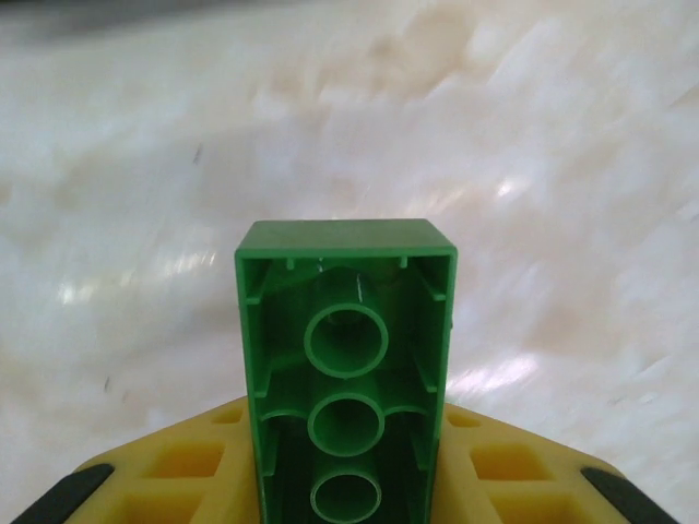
Q1. Tell me: the spot at pixel x=79, y=326 or the spot at pixel x=473, y=130, which is nearer the camera? Answer in a sentence.
A1. I'd say the spot at pixel x=79, y=326.

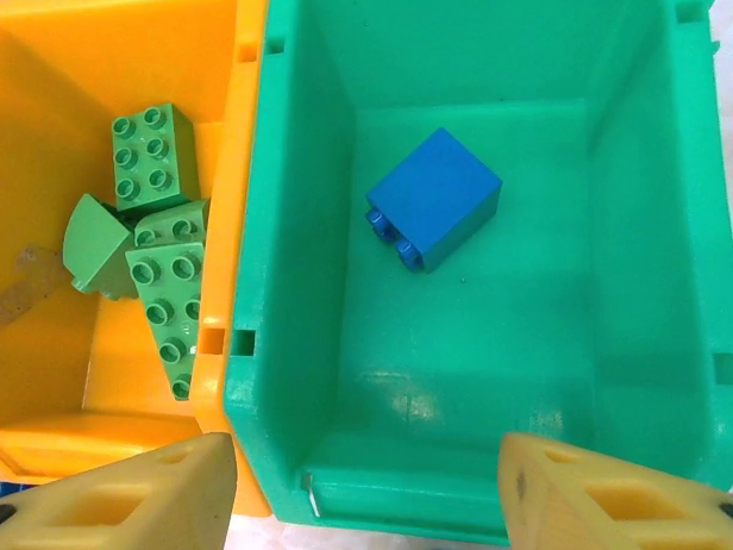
Q2. Tell me: the spot at pixel x=295, y=258 or the spot at pixel x=472, y=60, which is nearer the camera? Answer in a sentence.
A2. I'd say the spot at pixel x=295, y=258.

